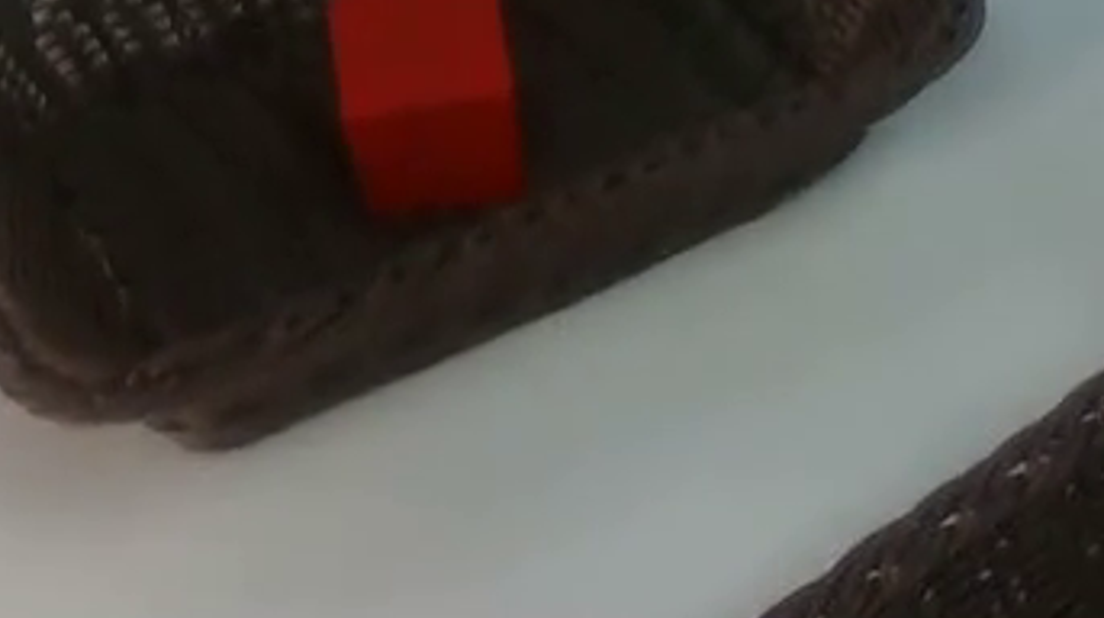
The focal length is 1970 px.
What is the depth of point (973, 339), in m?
0.574
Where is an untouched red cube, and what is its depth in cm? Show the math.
Pixel: (426, 75)
Endpoints: (338, 104), (513, 79)
Apparent span = sqrt((513 - 338)^2 + (104 - 79)^2) = 177 px
Physical span: about 4.9 cm
Depth = focal length * physical span / apparent span = 1970 * 4.9 / 177 = 54.5 cm
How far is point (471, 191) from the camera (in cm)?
58.5
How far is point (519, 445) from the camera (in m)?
0.558
